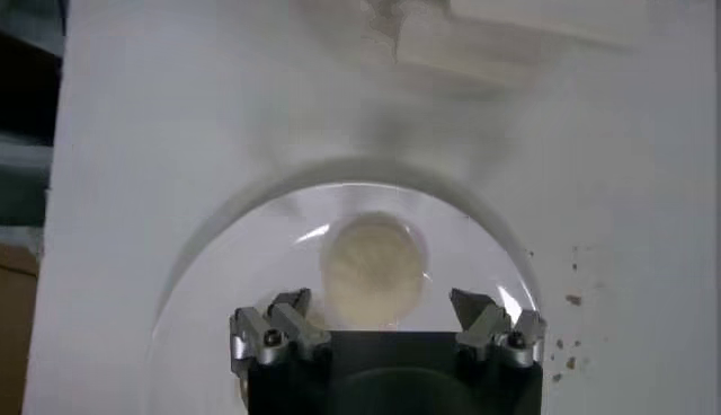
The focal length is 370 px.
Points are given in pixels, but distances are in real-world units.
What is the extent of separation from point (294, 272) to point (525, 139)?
0.235 meters

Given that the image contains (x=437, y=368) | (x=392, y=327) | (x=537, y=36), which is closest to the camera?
(x=437, y=368)

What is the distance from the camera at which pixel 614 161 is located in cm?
34.3

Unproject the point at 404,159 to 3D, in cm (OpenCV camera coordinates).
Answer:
(3.5, -4.3, 32.0)

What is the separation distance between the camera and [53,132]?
2.374 ft

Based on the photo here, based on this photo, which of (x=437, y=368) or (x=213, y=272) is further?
(x=213, y=272)

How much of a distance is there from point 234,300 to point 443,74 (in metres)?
0.259

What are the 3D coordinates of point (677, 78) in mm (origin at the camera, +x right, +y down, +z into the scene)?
(304, -127, 355)

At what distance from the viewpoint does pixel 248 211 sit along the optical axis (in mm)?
301

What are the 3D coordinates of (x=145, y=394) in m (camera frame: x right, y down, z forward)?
(-0.158, 0.134, 0.265)

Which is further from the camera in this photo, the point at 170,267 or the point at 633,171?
the point at 633,171

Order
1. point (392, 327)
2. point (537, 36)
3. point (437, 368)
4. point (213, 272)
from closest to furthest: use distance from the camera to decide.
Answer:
point (437, 368) < point (213, 272) < point (392, 327) < point (537, 36)

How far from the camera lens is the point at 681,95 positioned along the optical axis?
1.164ft

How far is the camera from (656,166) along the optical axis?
0.348 metres

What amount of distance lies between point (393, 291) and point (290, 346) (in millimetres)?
165

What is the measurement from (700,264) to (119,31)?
1.828 feet

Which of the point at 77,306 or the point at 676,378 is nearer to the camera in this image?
the point at 77,306

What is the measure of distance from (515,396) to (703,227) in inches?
13.94

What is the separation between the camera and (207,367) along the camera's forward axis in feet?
0.917

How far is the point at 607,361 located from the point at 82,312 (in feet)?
1.457

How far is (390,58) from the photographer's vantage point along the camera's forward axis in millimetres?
323

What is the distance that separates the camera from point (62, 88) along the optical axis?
29.0 centimetres

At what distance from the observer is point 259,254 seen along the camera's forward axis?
0.930 feet
